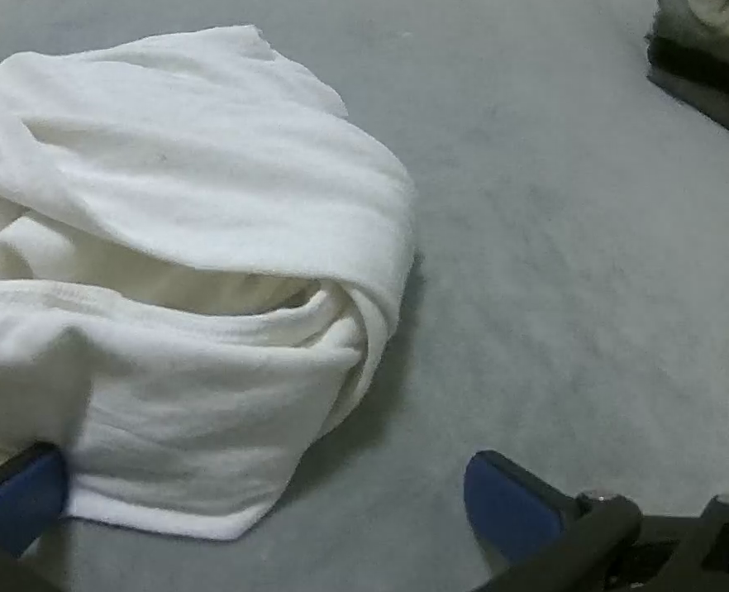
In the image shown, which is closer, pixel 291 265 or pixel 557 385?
pixel 291 265

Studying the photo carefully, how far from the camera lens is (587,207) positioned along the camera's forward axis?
0.751 feet

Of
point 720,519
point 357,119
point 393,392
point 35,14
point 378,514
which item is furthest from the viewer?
point 35,14

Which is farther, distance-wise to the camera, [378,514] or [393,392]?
[393,392]

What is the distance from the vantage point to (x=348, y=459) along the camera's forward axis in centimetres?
14.4

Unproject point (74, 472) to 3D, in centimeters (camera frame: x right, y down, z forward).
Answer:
(-6.2, 3.9, 11.9)

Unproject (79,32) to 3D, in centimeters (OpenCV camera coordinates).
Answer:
(-14.0, -13.6, 26.9)

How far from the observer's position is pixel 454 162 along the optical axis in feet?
0.763

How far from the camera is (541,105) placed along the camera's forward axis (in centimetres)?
27.7

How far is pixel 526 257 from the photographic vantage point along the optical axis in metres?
0.202

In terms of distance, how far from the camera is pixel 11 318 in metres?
0.107

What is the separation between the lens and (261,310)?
127mm

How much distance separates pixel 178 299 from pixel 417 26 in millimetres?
250

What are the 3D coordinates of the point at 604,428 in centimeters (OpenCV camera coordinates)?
(6.8, 3.6, 16.1)

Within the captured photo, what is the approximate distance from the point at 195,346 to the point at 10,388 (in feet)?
0.138

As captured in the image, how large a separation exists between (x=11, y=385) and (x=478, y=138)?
0.657ft

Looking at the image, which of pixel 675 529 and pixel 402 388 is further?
pixel 402 388

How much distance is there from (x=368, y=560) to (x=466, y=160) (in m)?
0.158

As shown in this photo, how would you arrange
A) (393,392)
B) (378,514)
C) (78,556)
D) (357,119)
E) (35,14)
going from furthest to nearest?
(35,14), (357,119), (393,392), (378,514), (78,556)

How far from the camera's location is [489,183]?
22.7 cm

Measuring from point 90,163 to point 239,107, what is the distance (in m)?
0.043

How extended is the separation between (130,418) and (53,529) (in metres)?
0.037

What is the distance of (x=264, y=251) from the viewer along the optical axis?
5.02 inches
